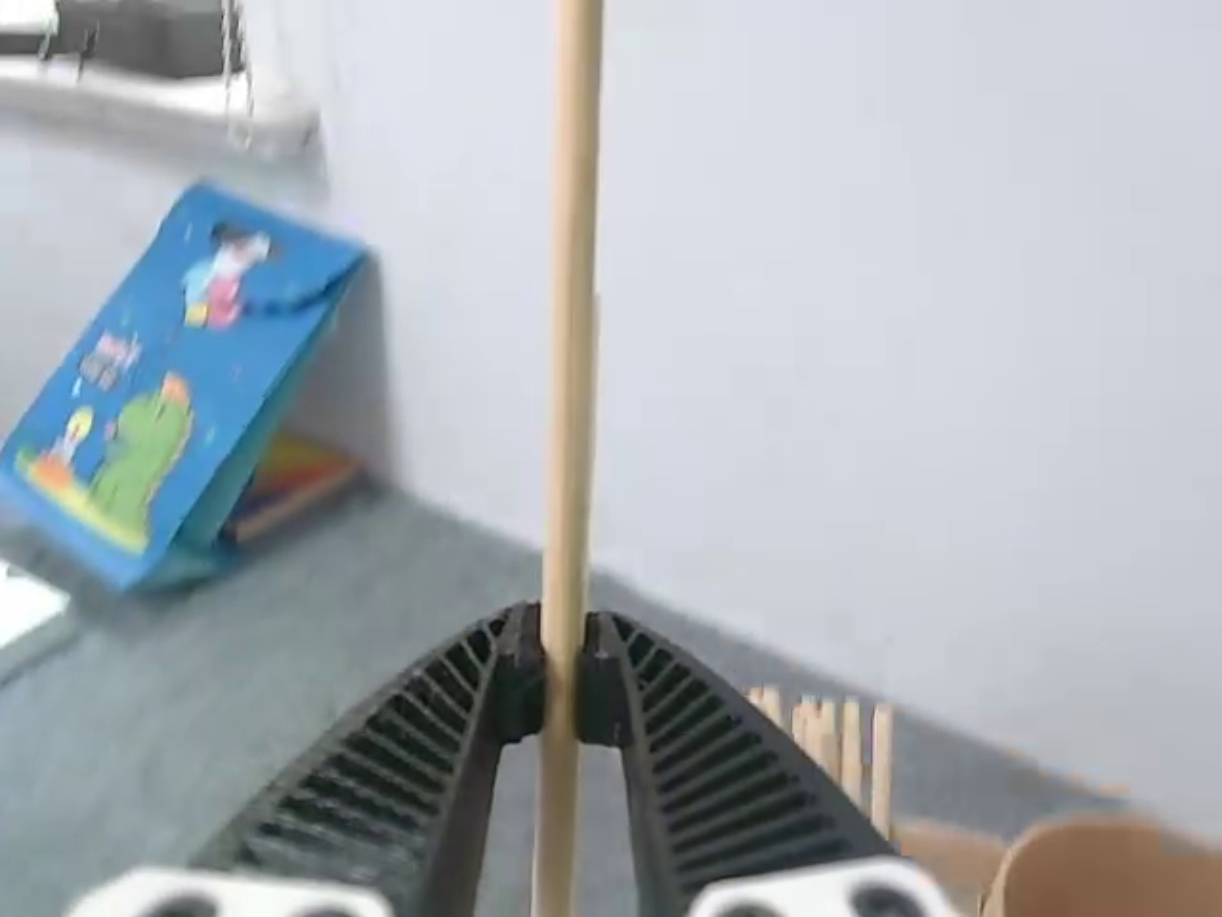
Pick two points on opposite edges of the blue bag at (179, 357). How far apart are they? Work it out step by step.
Real size ≈ 25.2 cm
Edges: (87, 566), (249, 203)
Apparent size = √((249 − 87)² + (566 − 203)²) = 398 px
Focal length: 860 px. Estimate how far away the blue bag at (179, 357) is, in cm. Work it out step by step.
Depth = focal length × real size / apparent size = 860 × 25.2 / 398 = 54.5 cm
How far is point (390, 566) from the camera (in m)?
0.556
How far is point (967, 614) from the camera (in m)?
0.495
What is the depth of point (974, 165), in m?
0.386
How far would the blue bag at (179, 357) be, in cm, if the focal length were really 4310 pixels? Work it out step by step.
Depth = focal length × real size / apparent size = 4310 × 25.2 / 398 = 272.9 cm
